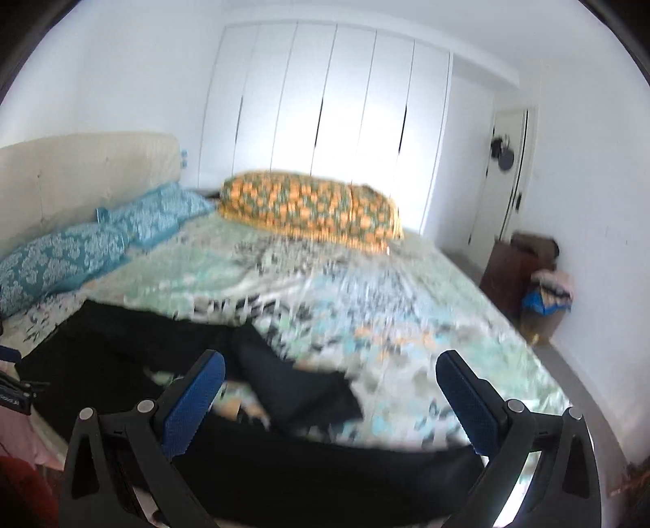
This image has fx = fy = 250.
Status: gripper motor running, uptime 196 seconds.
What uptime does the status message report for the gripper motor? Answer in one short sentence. The reported uptime is 196 seconds.
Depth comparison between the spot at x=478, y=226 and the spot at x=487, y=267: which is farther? spot at x=478, y=226
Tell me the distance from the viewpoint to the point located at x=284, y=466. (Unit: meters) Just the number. 0.27
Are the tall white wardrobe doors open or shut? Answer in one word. Shut
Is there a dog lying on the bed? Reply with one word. No
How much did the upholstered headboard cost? Can't tell from the photo.
